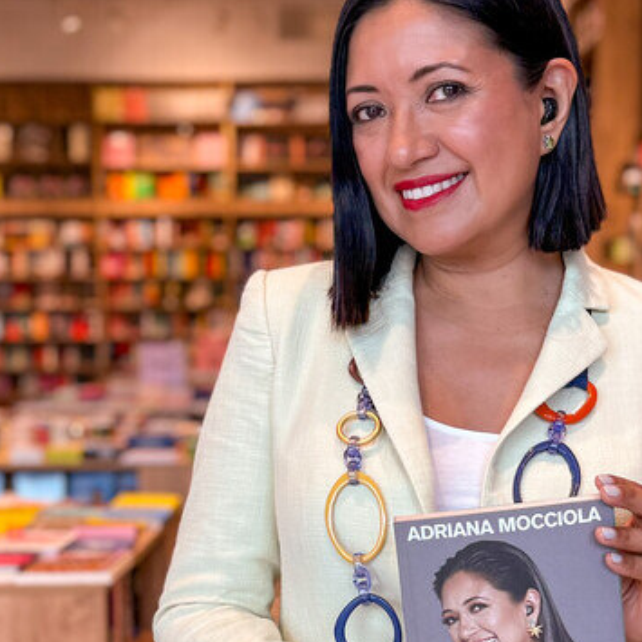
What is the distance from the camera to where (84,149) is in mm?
12480

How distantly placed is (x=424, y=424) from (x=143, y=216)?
11.4 metres

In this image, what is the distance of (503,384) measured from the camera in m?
1.35

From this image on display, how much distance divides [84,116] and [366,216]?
11.5m

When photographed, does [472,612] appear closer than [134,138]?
Yes

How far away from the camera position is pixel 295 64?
40.8 feet

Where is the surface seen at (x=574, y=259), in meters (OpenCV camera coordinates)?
(0.26, -0.06, 1.39)

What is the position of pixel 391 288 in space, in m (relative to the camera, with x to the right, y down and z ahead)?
(0.07, -0.03, 1.39)

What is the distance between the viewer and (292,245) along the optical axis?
12.3 meters

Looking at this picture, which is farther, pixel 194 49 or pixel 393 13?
pixel 194 49

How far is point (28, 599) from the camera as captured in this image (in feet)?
10.6

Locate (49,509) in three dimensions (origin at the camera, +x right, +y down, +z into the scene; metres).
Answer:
(-0.81, 0.56, 4.11)

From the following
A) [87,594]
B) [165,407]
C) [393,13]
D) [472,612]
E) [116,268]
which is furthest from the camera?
[116,268]

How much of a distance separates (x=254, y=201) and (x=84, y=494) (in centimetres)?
692

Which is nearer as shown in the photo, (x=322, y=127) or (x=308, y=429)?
(x=308, y=429)

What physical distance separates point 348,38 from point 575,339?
0.36 metres

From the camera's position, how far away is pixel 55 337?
1248 centimetres

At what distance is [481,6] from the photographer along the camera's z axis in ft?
4.16

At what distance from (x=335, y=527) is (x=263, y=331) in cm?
22

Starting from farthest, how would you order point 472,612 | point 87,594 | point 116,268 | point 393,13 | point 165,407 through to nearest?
point 116,268 > point 165,407 > point 87,594 > point 393,13 > point 472,612

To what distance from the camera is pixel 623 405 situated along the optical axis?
4.20ft

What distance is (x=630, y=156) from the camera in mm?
7189

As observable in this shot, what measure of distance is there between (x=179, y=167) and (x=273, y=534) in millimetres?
11368
